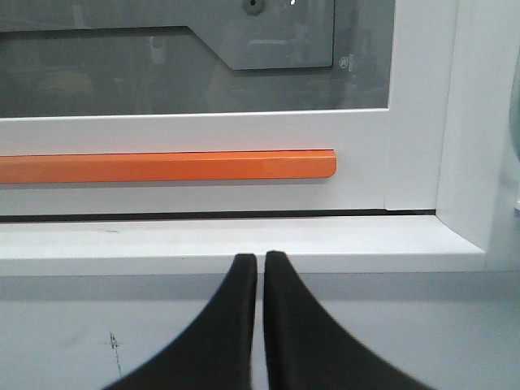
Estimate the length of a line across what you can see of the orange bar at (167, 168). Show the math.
Actual span ≈ 2.7 cm
Opposite edges: (167, 153), (168, 180)
Span in pixels = √((168 - 167)² + (180 - 153)²) = 27 px
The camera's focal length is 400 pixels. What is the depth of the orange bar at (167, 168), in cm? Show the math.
Distance from the camera = focal length × actual span / span in pixels = 400 × 2.7 / 27 = 40.0 cm
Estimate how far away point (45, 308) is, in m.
0.40
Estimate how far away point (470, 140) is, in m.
0.35
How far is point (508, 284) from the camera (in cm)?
38.9
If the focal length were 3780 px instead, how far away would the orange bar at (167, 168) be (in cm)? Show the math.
Distance from the camera = focal length × actual span / span in pixels = 3780 × 2.7 / 27 = 378.0 cm
